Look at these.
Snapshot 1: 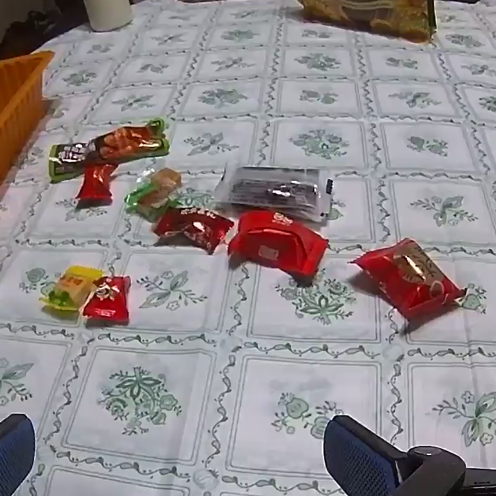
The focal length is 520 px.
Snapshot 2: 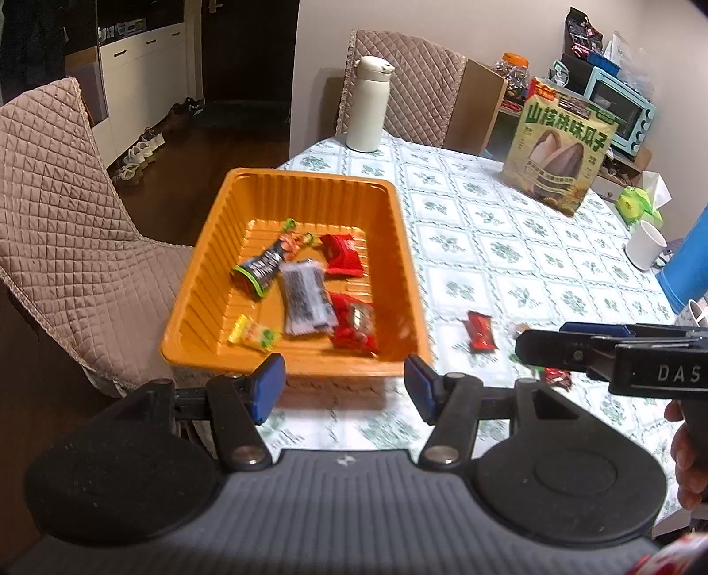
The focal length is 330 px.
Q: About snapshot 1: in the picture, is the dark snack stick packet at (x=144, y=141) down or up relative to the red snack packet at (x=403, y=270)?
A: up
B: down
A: A
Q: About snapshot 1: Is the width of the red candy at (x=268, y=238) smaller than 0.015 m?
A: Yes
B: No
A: B
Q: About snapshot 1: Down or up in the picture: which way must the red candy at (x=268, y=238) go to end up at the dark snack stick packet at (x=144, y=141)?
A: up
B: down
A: A
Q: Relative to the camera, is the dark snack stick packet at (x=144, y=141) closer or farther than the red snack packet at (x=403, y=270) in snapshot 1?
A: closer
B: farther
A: B
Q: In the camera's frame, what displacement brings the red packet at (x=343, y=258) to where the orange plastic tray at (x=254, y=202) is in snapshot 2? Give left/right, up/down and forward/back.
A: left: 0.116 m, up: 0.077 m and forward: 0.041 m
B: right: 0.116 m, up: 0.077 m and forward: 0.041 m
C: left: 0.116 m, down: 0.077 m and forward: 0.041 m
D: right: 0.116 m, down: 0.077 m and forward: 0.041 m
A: A
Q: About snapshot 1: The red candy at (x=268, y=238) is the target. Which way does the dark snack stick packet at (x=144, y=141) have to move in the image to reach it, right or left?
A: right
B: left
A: A
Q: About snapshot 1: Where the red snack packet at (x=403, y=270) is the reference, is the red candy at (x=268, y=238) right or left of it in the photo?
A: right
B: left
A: B
